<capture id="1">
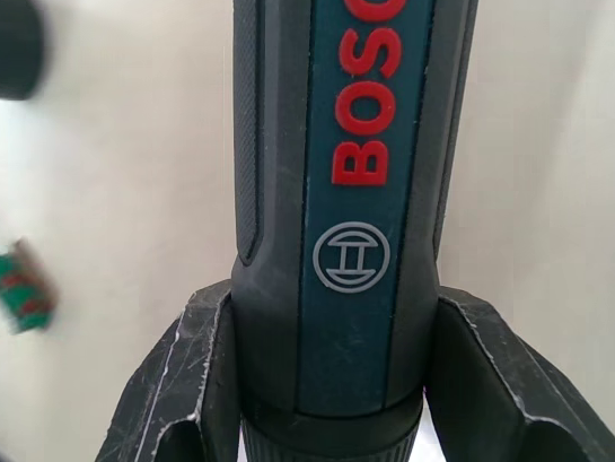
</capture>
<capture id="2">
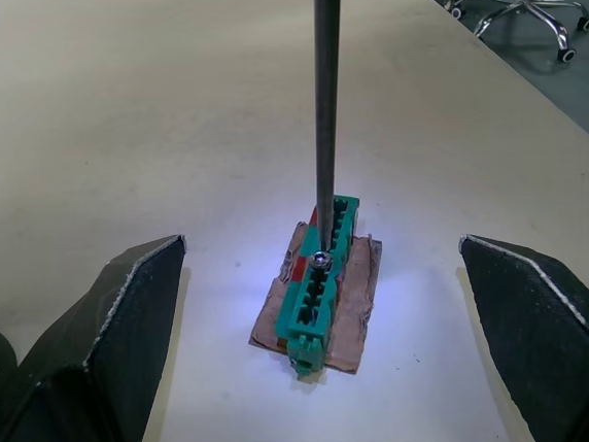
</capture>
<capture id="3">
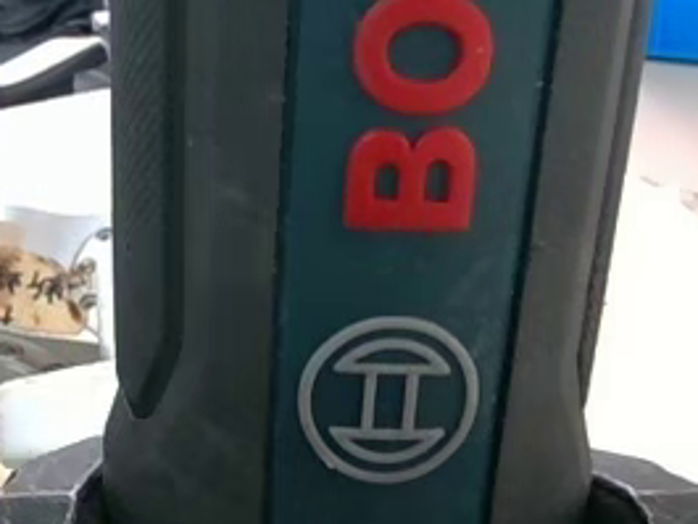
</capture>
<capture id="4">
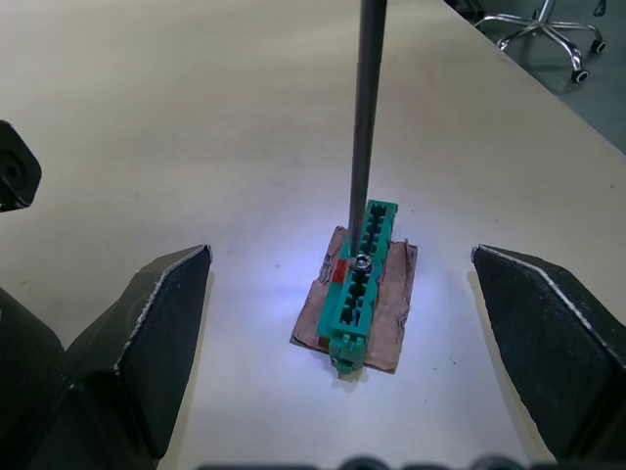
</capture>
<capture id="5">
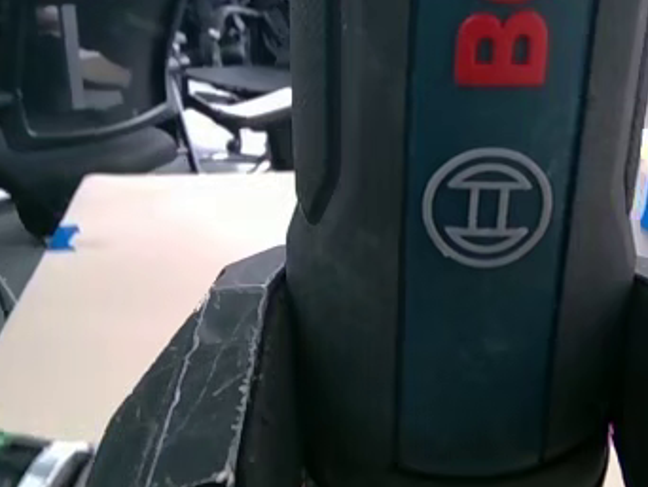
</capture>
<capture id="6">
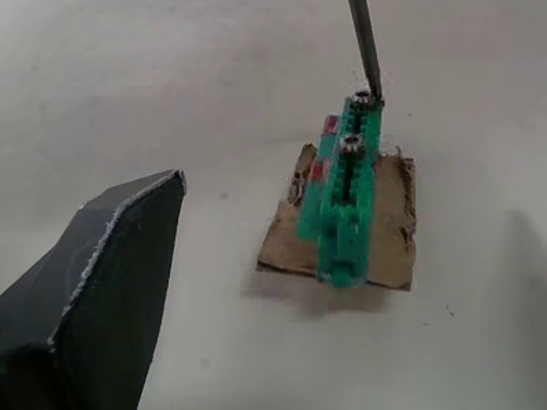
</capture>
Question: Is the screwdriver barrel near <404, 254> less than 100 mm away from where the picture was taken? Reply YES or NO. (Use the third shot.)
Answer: YES

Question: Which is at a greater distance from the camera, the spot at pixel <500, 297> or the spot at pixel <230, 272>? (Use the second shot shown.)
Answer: the spot at pixel <230, 272>

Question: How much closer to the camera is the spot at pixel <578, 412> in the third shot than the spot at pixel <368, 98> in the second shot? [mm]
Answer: 97 mm

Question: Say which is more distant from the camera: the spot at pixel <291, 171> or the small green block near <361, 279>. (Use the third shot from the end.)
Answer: the spot at pixel <291, 171>

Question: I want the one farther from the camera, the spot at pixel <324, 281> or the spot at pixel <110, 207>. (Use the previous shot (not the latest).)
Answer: the spot at pixel <110, 207>

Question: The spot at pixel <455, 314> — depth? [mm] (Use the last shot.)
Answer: ~98 mm

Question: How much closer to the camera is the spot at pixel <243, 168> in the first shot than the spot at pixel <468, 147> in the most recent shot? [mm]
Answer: 50 mm

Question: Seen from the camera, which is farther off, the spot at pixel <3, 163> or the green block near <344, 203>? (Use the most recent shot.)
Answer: the spot at pixel <3, 163>

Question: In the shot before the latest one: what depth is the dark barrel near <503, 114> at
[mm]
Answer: ~62 mm

